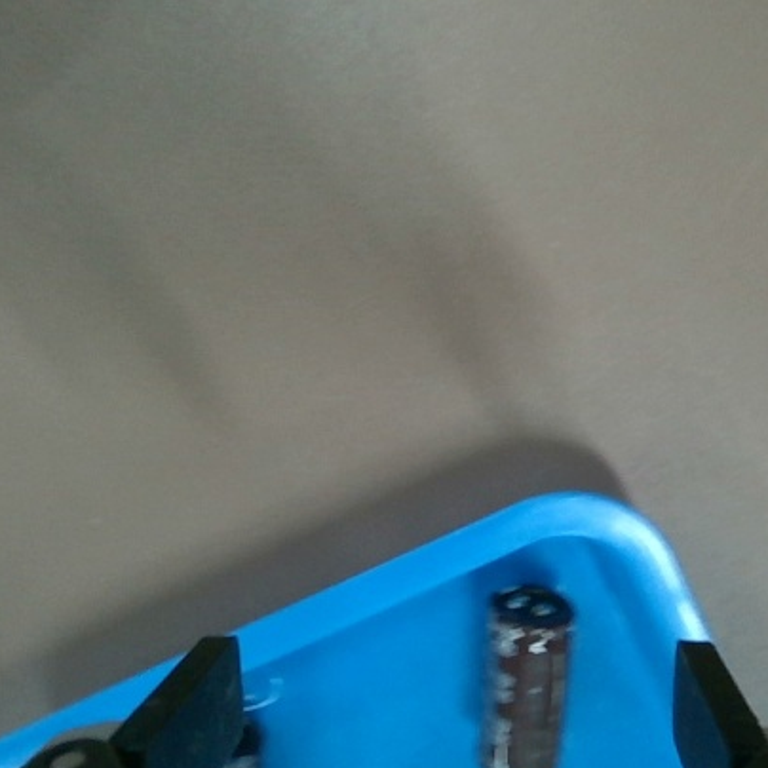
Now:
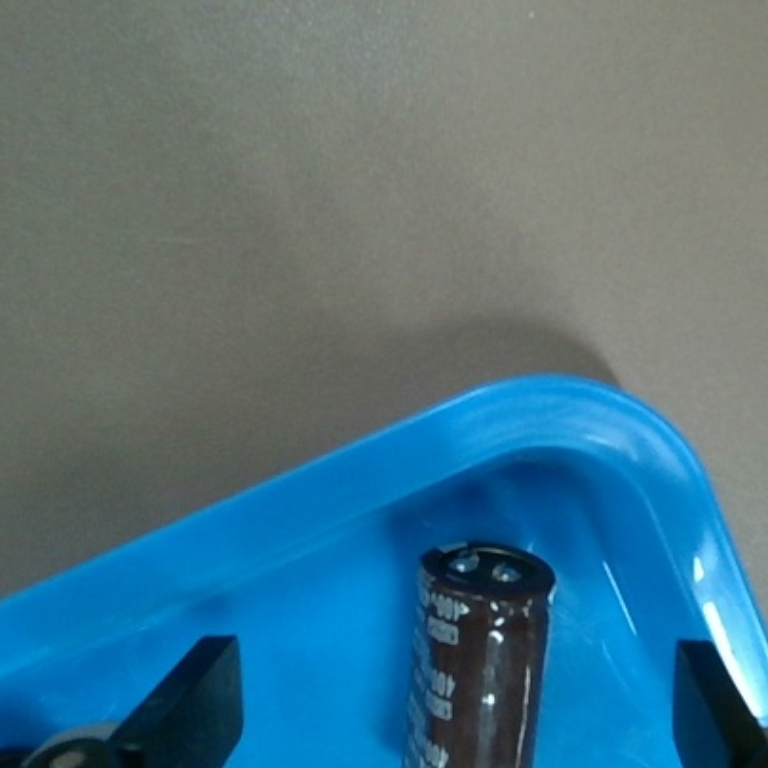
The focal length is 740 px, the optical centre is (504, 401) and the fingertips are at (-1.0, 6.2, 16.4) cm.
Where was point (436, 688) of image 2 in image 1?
[499, 684]
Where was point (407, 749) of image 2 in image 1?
[481, 721]
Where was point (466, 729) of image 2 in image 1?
[521, 708]
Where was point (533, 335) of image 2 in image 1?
[563, 453]
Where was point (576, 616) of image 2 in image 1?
[595, 634]
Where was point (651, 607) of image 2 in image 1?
[644, 631]
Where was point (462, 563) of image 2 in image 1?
[516, 602]
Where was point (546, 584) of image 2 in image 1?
[571, 616]
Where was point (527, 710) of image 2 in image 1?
[561, 695]
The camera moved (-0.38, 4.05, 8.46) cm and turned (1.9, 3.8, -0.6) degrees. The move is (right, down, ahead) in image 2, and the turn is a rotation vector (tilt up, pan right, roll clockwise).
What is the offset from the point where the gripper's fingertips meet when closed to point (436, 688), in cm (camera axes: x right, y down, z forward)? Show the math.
Match in image 1: (499, 684)
Lens distortion: small
With the camera's turn undone = (499, 684) rotated by (-1.9, -3.8, 0.6) degrees = (446, 713)
Shift in y = 713 - 688 = 25 px
Pixels from centre = 713 - 401 = 312 px
Depth = (focal length · move down - pixels from centre · move ahead) / shift = (740 · 4.05 - 312 · 8.46) / 25 = (2997 - 2639.52) / 25 = 357.48 / 25 = 14.3 cm
Right of the camera = (x - centre x) · depth / focal length = (436 - 504) · 14.3 / 740 = -1.3 cm
Down from the camera = (y - centre y) · depth / focal length = (688 - 401) · 14.3 / 740 = 5.5 cm
Offset = (right, down, depth) - fingertips = (-1.3, 5.5, 14.3) - (-1.0, 6.2, 16.4) = (-0.3, -0.7, -2.1) cm
Between the fingers? yes
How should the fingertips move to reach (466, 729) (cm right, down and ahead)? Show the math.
Match in image 1: (521, 708)
Lens distortion: small
With the camera's turn undone = (521, 708) rotated by (-1.9, -3.8, 0.6) degrees = (468, 737)
Shift in y = 737 - 729 = 8 px, too small to triangulate
Depth ≈ 14.6 cm
Right of the camera = (x - centre x) · depth / focal length = (466 - 504) · 14.6 / 740 = -0.7 cm
Down from the camera = (y - centre y) · depth / focal length = (729 - 401) · 14.6 / 740 = 6.5 cm
Offset = (right, down, depth) - fingertips = (-0.7, 6.5, 14.6) - (-1.0, 6.2, 16.4) = (0.3, 0.3, -1.8) cm
Between the fingers? yes
